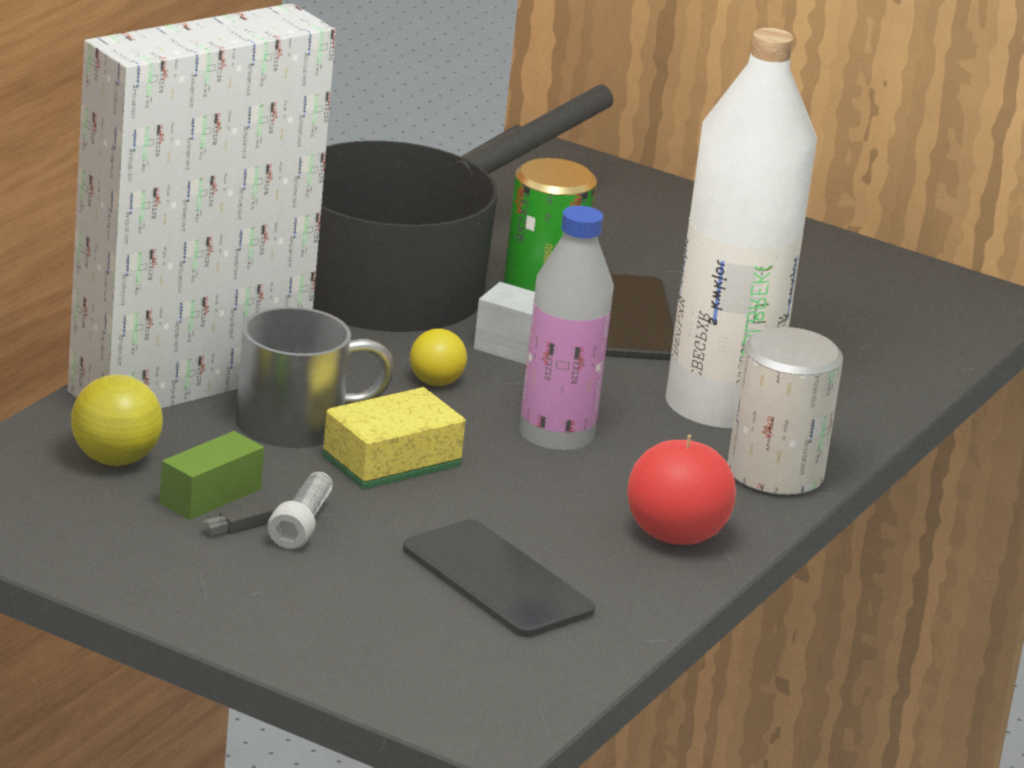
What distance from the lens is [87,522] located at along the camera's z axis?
2489mm

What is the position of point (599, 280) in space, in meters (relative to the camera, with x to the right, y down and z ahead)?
(0.065, -0.077, 2.608)

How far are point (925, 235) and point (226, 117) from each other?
29.32 inches

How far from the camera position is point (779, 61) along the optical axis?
261.3 cm

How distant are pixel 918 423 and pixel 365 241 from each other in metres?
0.46

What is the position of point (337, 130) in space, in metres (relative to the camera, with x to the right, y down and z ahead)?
(-0.273, -0.396, 5.457)

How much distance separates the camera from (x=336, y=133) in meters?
5.45

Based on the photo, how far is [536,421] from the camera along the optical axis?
2656 millimetres

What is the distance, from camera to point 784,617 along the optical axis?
3.27 m

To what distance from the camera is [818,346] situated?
8.570ft

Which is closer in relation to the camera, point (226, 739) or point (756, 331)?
point (756, 331)

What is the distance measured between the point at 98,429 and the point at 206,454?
0.266ft

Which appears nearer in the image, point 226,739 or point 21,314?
point 21,314

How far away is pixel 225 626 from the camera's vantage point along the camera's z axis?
2382 millimetres

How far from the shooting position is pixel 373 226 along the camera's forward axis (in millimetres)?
2767

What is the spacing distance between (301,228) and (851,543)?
0.76 m

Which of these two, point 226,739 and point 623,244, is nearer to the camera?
point 623,244

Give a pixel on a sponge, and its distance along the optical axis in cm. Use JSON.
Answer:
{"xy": [393, 438], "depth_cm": 256.6}

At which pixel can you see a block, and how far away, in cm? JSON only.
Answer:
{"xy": [211, 475], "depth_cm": 250.6}
